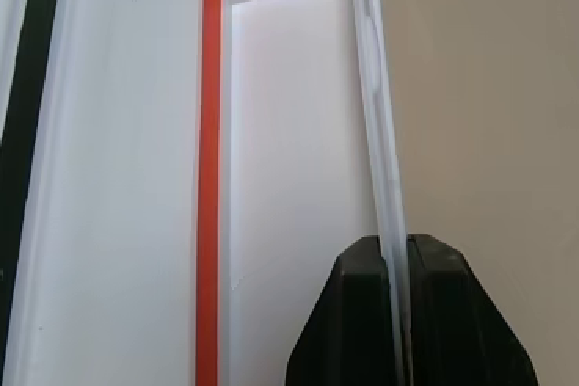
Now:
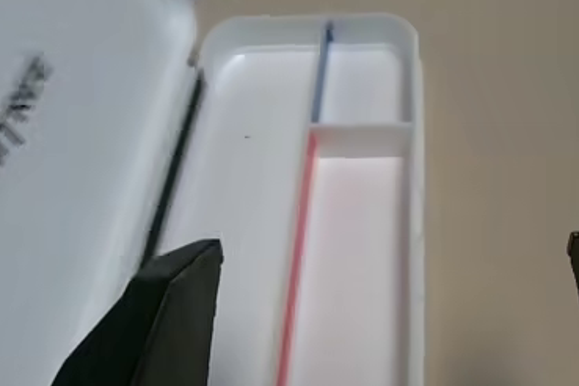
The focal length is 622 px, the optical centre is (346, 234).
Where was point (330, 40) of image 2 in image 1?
out of view
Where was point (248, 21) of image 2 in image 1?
out of view
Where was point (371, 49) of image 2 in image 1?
out of view
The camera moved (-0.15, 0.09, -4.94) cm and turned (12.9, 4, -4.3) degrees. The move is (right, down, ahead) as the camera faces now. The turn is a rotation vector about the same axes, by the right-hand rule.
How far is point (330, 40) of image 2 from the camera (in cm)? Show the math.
In image 1: out of view, so can't triangulate
Estimated depth ≈ 26.1 cm
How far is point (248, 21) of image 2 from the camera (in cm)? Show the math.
In image 1: out of view, so can't triangulate
Estimated depth ≈ 25.9 cm
